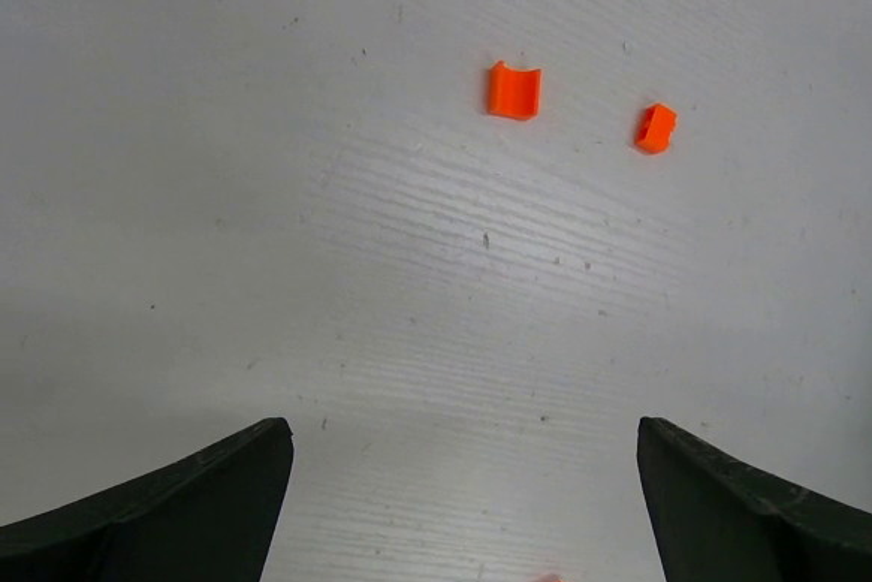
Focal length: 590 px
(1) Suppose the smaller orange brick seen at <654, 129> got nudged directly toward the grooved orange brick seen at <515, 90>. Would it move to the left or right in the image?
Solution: left
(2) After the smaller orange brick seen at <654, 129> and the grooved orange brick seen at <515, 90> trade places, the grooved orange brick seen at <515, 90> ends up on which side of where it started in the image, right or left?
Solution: right
